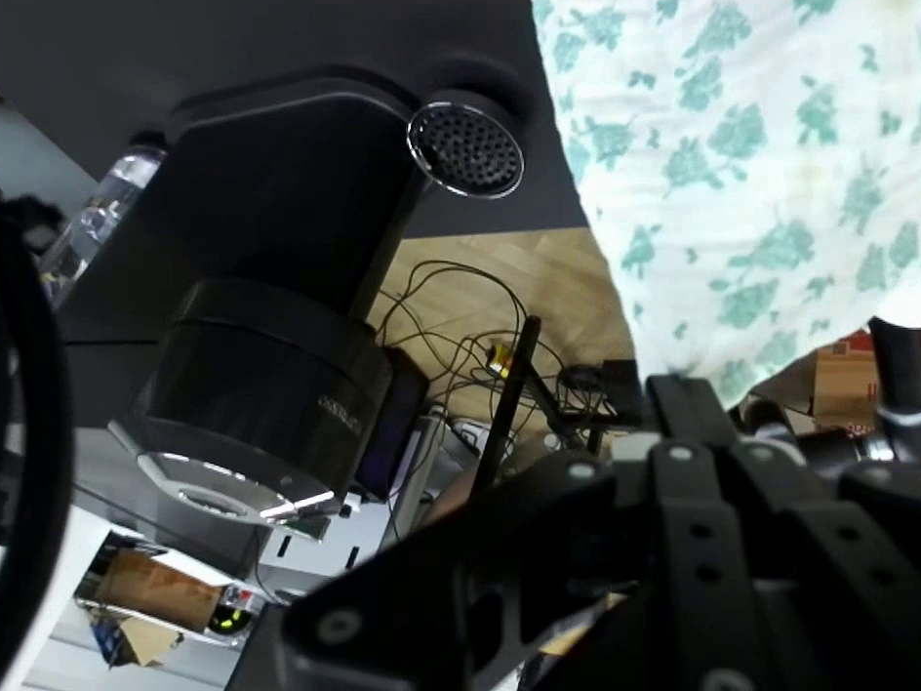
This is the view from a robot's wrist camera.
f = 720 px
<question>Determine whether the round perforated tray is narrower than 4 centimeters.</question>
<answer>no</answer>
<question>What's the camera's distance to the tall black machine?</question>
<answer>41.2 centimeters or so.</answer>
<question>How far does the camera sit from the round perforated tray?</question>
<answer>Around 53.5 centimeters.</answer>
